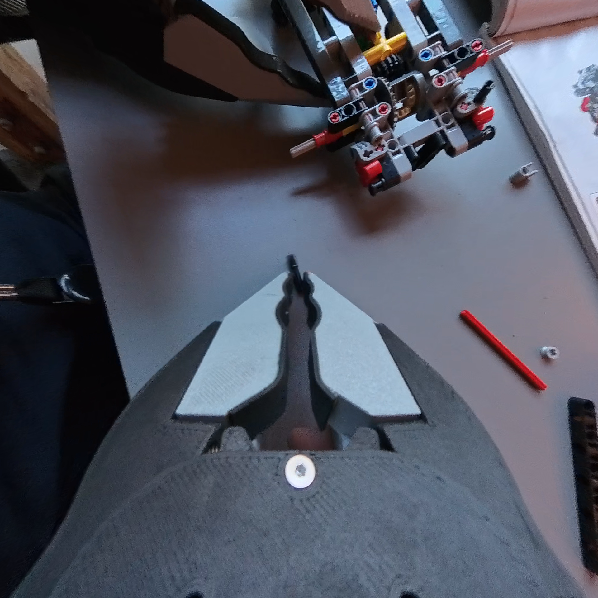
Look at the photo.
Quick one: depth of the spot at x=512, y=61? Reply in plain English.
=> The camera sees the spot at x=512, y=61 at a depth of 18.9 centimeters.
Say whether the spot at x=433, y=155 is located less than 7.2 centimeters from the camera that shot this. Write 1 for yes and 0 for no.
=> 0
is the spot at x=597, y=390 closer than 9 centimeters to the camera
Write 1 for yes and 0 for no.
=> 0
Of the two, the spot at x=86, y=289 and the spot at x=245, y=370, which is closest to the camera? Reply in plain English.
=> Between the spot at x=245, y=370 and the spot at x=86, y=289, the nearer to the camera turns out to be the spot at x=245, y=370.
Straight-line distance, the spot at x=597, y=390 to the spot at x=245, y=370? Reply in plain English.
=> The distance from the spot at x=597, y=390 to the spot at x=245, y=370 is 21.3 centimeters.
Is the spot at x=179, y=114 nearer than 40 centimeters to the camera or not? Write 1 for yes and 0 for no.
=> 1
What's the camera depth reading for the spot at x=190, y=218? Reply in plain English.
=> The estimated depth of the spot at x=190, y=218 from the camera is 15.8 centimeters.
